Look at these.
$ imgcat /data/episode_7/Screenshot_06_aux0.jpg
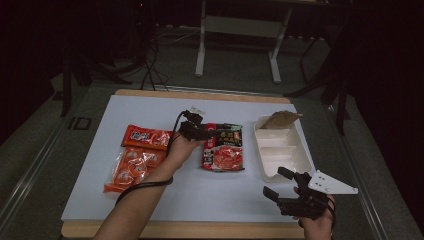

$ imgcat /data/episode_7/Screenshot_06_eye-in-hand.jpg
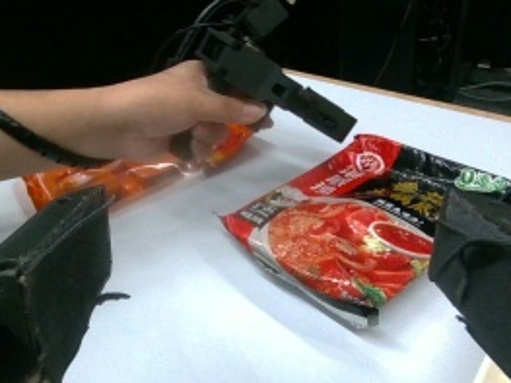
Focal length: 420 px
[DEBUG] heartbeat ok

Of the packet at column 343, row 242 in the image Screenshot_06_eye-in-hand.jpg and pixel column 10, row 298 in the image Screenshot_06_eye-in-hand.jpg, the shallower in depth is pixel column 10, row 298 in the image Screenshot_06_eye-in-hand.jpg.
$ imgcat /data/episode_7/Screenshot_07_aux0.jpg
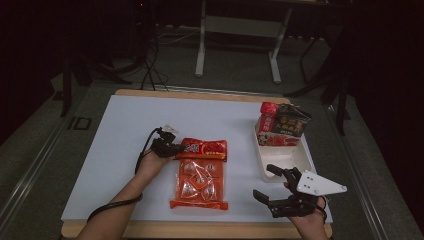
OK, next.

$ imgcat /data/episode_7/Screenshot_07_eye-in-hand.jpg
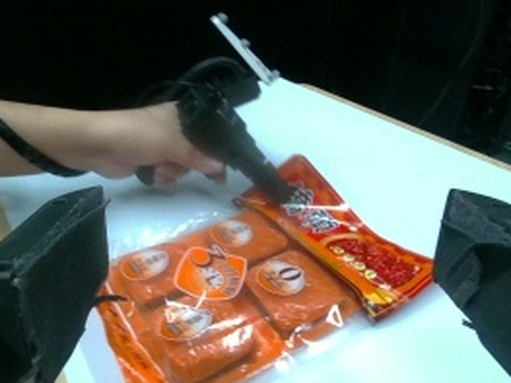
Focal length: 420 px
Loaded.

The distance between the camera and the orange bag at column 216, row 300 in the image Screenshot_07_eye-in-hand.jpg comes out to 32.4 centimeters.
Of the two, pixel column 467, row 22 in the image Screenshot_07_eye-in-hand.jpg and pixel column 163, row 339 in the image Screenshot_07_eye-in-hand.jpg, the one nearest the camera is pixel column 163, row 339 in the image Screenshot_07_eye-in-hand.jpg.
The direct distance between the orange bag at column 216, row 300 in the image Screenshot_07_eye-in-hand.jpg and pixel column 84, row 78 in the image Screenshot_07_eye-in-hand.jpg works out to 109.7 centimeters.
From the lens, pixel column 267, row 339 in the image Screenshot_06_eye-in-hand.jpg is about 28.4 centimeters away.
